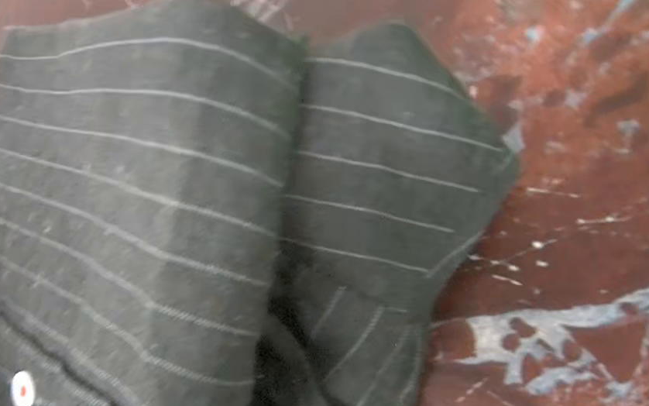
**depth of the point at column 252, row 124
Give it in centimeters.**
13.5 centimeters from the camera.

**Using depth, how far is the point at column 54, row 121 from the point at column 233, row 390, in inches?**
It comes to 4.0 inches.

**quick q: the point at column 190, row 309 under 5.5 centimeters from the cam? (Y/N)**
N

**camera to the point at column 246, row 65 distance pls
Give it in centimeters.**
I'd estimate 13.6 centimeters.

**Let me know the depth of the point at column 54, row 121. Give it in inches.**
It's roughly 6.5 inches from the lens.

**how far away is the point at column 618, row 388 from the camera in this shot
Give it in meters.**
Estimated at 0.153 meters.

